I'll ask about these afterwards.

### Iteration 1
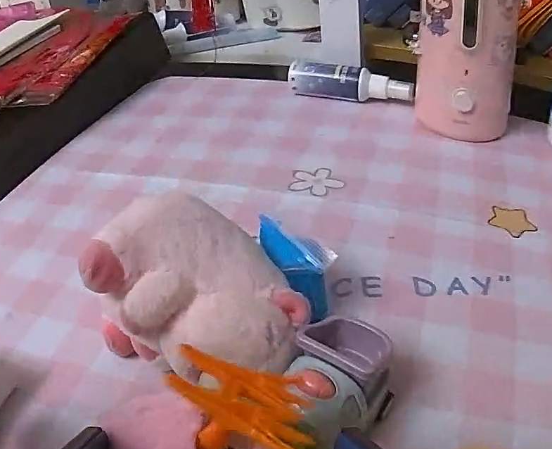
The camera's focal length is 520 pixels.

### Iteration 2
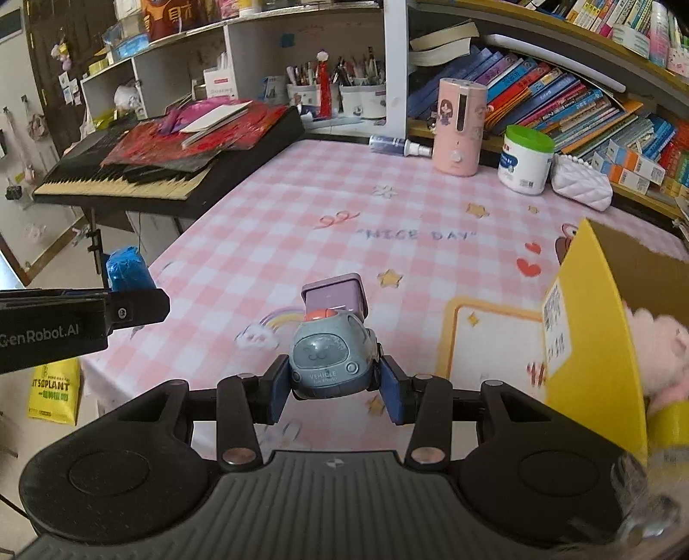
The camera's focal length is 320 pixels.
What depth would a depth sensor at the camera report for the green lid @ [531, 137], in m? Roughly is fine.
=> Approx. 0.43 metres.
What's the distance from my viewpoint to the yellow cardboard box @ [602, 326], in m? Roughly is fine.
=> Approx. 0.16 metres.
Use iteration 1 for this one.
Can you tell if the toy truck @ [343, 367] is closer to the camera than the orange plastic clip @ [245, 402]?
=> No.
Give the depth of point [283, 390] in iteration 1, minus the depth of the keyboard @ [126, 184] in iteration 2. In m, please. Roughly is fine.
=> -0.41 metres.
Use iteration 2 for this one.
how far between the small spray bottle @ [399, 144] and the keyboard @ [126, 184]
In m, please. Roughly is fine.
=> Approx. 0.57 metres.
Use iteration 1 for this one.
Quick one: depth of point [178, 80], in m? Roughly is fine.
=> Approx. 0.58 metres.
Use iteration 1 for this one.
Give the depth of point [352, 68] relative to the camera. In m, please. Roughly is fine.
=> Approx. 0.49 metres.
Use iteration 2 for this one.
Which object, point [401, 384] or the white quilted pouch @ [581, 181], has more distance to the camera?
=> The white quilted pouch @ [581, 181].
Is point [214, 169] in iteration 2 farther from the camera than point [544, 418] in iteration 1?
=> Yes.
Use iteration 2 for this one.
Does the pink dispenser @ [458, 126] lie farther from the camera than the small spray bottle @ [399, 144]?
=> No.
